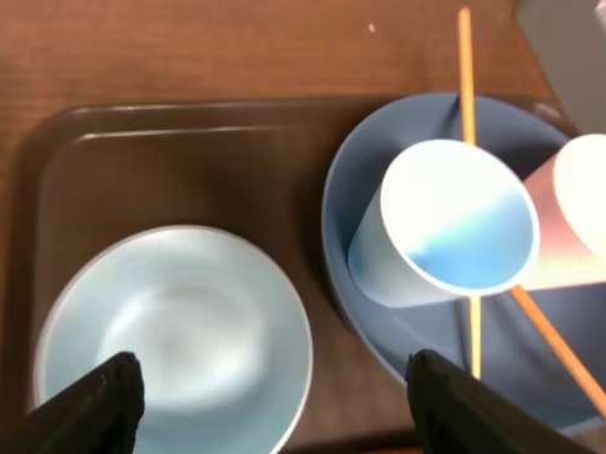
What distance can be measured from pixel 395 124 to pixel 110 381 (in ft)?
0.80

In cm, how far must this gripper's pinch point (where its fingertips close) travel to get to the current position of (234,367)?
14.1

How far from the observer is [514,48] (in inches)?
15.15

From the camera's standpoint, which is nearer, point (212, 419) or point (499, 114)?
point (212, 419)

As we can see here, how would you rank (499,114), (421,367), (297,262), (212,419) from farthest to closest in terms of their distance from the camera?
(499,114)
(297,262)
(212,419)
(421,367)

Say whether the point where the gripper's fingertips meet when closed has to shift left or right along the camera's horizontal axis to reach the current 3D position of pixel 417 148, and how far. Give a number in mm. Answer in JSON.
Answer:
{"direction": "right", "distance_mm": 63}

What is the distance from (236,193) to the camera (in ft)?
0.88

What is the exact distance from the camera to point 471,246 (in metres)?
0.22

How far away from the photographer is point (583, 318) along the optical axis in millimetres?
257

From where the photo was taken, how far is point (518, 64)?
14.83 inches

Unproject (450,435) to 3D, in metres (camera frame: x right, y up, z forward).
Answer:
(0.027, -0.038, 0.077)

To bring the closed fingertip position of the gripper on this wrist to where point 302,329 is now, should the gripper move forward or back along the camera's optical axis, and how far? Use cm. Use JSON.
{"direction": "forward", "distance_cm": 12.4}

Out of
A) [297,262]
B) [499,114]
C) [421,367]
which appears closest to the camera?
[421,367]

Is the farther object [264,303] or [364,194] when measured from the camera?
[364,194]

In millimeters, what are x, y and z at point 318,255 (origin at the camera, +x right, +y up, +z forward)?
(9, -18, 264)

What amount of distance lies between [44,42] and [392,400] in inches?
13.30

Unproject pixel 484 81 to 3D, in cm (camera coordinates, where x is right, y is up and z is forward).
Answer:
(15.3, 12.4, 36.0)

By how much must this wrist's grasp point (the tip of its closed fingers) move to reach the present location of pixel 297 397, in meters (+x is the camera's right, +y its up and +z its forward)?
(0.005, -0.052, 0.110)

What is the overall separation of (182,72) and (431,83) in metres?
0.20

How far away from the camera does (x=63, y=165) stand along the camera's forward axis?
0.25 metres

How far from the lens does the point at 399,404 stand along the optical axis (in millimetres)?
240

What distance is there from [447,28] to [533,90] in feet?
0.30

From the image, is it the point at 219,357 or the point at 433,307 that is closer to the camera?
the point at 219,357

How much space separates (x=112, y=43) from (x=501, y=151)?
0.29m

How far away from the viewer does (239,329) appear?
0.23 meters

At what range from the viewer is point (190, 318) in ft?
0.76

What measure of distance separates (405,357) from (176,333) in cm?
13.5
